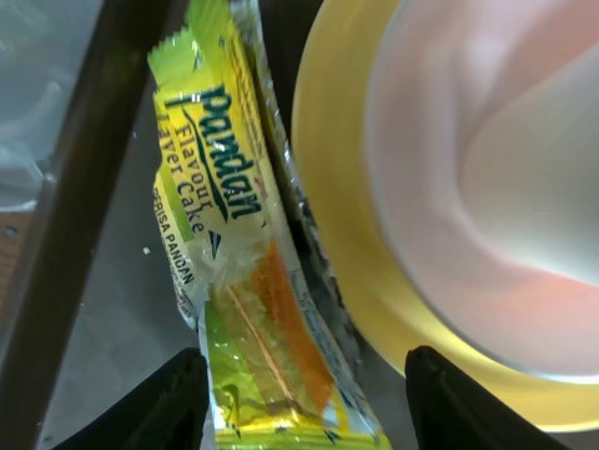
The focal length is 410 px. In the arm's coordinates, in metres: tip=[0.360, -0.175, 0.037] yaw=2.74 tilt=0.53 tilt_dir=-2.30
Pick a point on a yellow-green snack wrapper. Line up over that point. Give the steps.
Yellow-green snack wrapper: pixel (288, 404)
Spot straight below the gripper: (287, 347)
Gap right in the picture ≈ 0.001 m
Gap up in the picture ≈ -0.017 m
Picture right, in the arm's axes = (cos(yaw), sin(yaw)) = (cos(2.74), sin(2.74)) = (-0.920, 0.391)
Picture up, in the arm's axes = (-sin(yaw), cos(yaw)) = (-0.391, -0.920)
Move = gap right × picture right + gap up × picture up = 0.001 × (-0.920, 0.391) + (-0.017) × (-0.391, -0.920) = (0.006, 0.016) m
New position = tip + move = (0.360, -0.175) + (0.006, 0.016) = (0.366, -0.159) m
Distance to move = √(0.006² + 0.016²) = 0.017 m
Lined up to begin with (within 0.02 m)? 0.017 < 0.02, so yes
